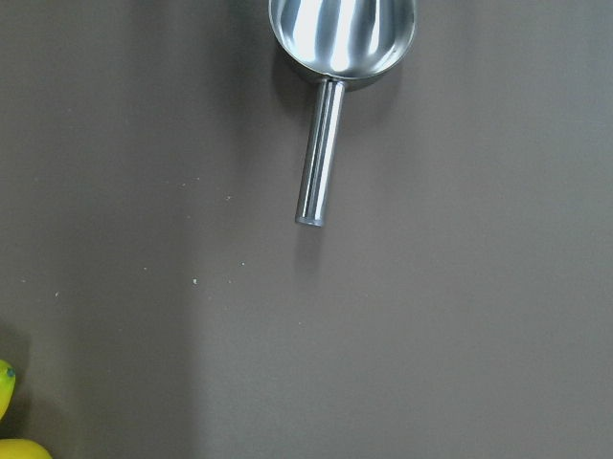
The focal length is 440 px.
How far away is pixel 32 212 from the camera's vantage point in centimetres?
31.3

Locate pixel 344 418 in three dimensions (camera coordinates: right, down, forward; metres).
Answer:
(0.028, 0.145, 0.336)

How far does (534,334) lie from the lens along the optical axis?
34.6 cm

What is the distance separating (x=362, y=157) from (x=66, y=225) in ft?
0.718

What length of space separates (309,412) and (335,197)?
163mm

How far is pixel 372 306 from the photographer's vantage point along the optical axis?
0.335 m

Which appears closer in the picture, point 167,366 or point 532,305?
point 167,366

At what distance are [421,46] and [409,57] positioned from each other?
13mm

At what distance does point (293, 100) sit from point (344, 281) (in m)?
0.139

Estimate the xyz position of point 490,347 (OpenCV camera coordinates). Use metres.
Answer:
(0.142, 0.093, 0.344)

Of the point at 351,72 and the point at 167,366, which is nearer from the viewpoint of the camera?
the point at 351,72

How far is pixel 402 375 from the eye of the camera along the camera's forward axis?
0.339m

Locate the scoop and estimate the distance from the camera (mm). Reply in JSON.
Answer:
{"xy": [329, 56], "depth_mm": 302}

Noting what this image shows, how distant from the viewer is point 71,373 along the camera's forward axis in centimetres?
31.9

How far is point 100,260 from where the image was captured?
12.50 inches

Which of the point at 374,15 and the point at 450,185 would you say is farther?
the point at 450,185

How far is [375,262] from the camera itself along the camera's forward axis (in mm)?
334

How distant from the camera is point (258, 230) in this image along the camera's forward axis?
1.070 ft
